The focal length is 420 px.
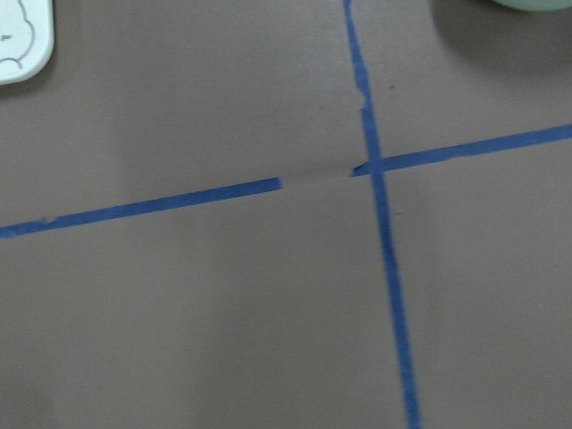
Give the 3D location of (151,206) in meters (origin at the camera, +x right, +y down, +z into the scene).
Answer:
(-0.106, -0.006, 0.331)

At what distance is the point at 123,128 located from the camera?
338 millimetres

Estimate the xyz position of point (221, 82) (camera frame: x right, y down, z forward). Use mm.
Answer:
(-51, -105, 331)

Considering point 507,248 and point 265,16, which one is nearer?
point 507,248

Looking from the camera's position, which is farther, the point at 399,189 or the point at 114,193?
the point at 114,193

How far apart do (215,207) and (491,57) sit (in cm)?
23.5

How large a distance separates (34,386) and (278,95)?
29.9 cm

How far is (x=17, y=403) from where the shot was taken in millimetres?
333

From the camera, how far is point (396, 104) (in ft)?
1.032

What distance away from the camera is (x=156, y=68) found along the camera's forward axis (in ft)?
1.109

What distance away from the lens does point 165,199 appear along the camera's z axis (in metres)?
0.330

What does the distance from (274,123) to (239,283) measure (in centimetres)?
12.6

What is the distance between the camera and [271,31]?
329 mm

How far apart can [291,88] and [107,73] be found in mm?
152

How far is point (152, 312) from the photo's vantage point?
325 mm

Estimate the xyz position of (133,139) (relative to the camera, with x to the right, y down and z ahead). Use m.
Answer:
(-0.122, -0.060, 0.336)

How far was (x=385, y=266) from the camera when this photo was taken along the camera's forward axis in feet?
1.009

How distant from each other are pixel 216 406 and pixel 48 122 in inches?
10.40

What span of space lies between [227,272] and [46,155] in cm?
17.9

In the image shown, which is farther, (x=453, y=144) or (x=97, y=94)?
(x=97, y=94)

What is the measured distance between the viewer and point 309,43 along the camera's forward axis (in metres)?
0.325
